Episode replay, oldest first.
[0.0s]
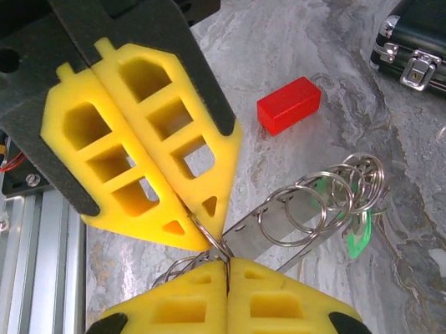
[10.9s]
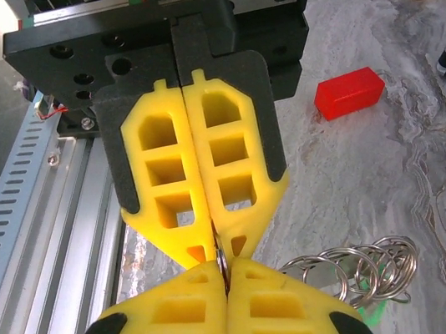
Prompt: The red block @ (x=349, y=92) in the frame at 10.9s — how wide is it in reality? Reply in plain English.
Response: A grasp on the red block @ (x=349, y=92) in the frame at 10.9s requires a jaw opening of about 39 mm.

